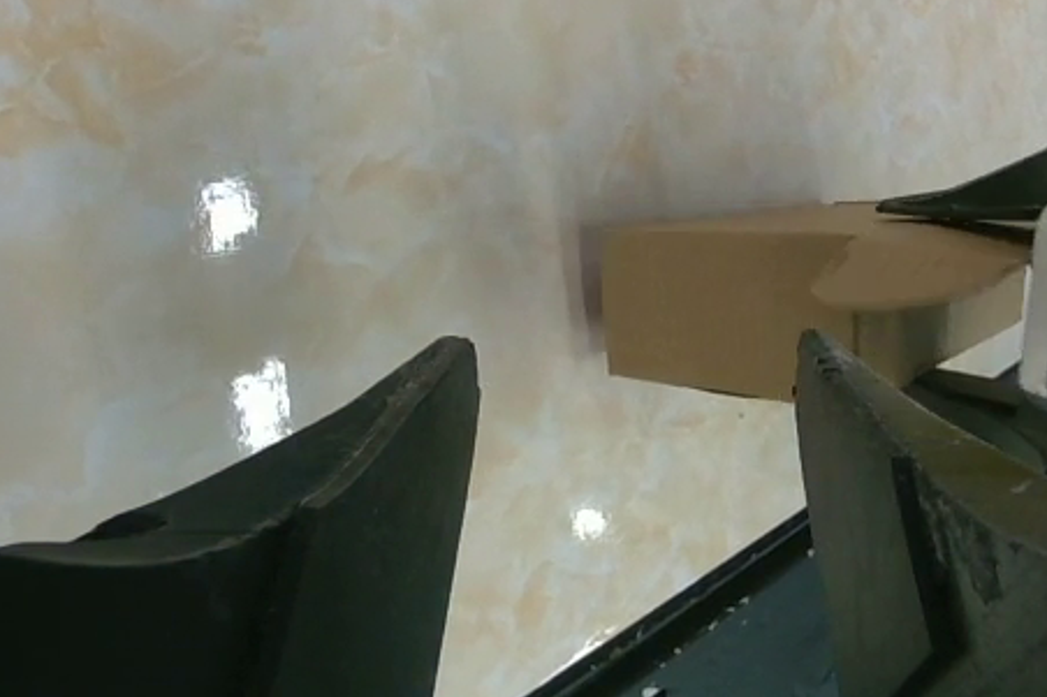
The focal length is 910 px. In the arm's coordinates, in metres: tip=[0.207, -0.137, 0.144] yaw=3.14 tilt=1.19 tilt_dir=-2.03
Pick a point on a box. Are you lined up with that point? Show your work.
Box: at (712, 299)
Spot straight below the gripper: (269, 353)
Error right in the picture ≈ 0.114 m
Error up in the picture ≈ 0.016 m
Picture right, in the arm's axes = (cos(yaw), sin(yaw)) = (cos(3.14), sin(3.14)) = (-1.000, 0.002)
Picture up, in the arm's axes = (-sin(yaw), cos(yaw)) = (-0.002, -1.000)
Move = error right · picture right + error up · picture up = 0.114 · (-1.000, 0.002) + 0.016 · (-0.002, -1.000) = (-0.114, -0.016) m
Target = tip + move = (0.207, -0.137) + (-0.114, -0.016) = (0.093, -0.153) m
Length of the move = √((-0.114)² + (-0.016)²) = 0.115 m
Lined up (within 0.02 m)? 0.115 ≥ 0.02, so no
